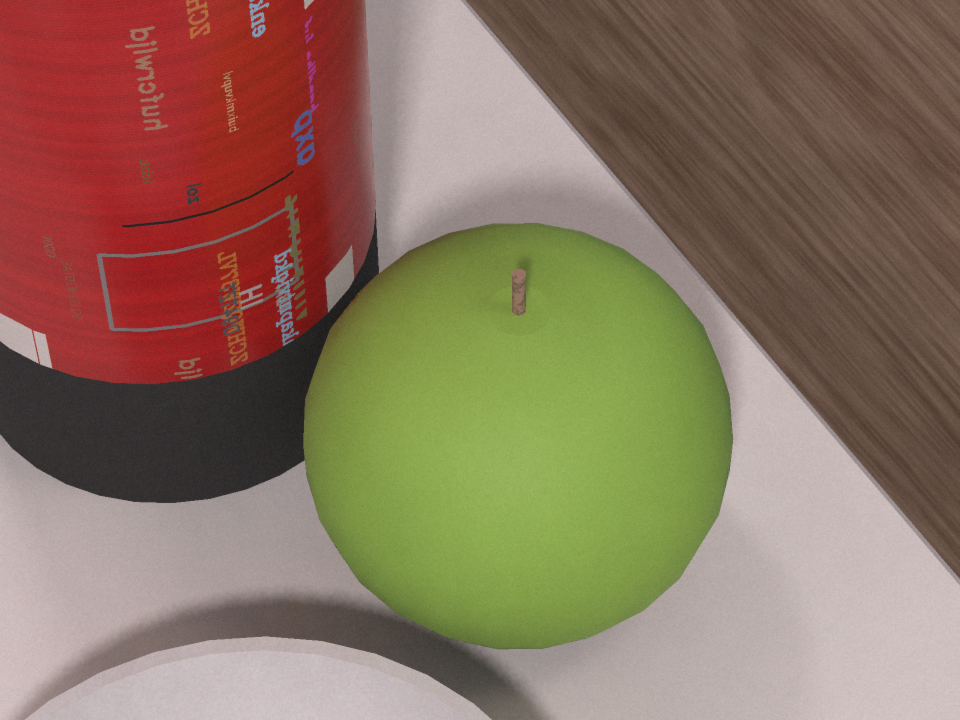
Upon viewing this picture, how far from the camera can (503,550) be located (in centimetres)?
49.1

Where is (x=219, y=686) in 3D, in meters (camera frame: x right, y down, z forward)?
(-0.048, 0.060, 0.510)

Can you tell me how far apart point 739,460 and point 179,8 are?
6.78 inches

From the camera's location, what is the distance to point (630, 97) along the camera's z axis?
1921mm

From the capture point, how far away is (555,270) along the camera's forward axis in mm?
505

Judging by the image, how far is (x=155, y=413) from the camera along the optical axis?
54.0 centimetres

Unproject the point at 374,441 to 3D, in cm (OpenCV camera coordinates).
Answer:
(-1.9, 1.5, 49.6)

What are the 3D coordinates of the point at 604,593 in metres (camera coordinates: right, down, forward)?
(0.023, 0.043, 0.502)

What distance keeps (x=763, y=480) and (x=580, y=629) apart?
73 mm

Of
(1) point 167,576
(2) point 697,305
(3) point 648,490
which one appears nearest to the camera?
(3) point 648,490

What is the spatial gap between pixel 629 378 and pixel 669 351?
12mm

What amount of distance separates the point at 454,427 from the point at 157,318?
66 mm

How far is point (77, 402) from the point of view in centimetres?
54.1

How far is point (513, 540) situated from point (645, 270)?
0.201ft

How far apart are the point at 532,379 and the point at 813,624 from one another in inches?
3.66

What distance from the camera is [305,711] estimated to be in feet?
1.677

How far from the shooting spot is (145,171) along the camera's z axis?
48.5 cm

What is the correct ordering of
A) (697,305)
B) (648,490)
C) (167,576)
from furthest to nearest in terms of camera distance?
1. (697,305)
2. (167,576)
3. (648,490)

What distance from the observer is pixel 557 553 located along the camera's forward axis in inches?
19.37

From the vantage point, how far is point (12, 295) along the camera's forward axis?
52.2cm

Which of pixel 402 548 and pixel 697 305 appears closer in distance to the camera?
pixel 402 548

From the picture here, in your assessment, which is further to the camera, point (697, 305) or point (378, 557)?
point (697, 305)
